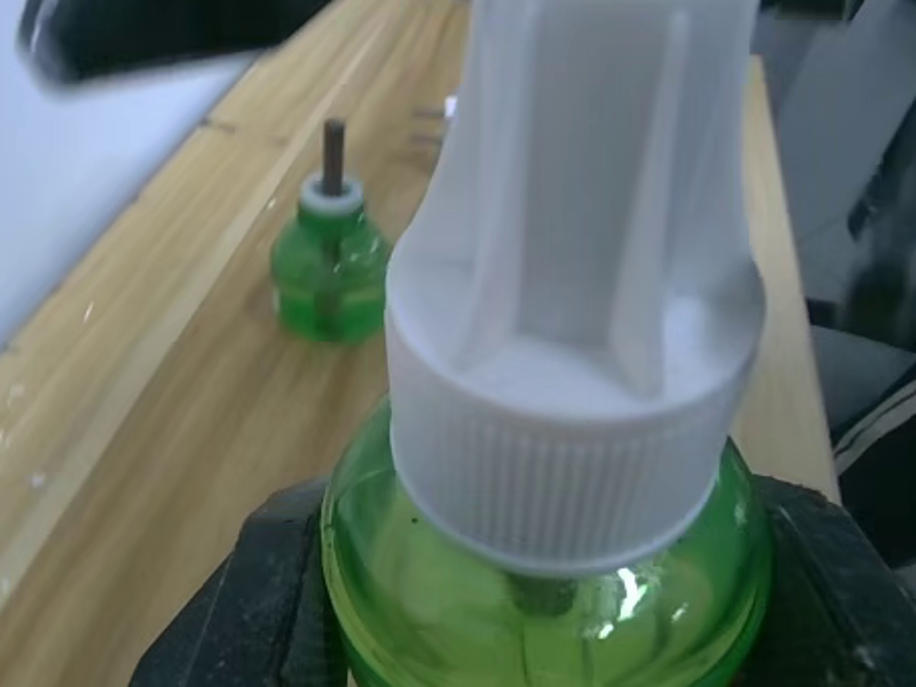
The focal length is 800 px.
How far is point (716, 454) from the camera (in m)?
0.060
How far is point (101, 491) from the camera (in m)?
0.242
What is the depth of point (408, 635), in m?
0.067
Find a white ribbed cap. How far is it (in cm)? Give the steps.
Position in the image: (573, 322)
Endpoints: (390, 266), (752, 266)
Apparent span = 752 − 390 = 362 px
True span ≈ 2.6 cm
Distance from the camera = focal length × true span ÷ apparent span = 800 × 2.6 ÷ 362 = 5.7 cm
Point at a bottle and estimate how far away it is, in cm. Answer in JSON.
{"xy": [547, 547], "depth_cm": 6.0}
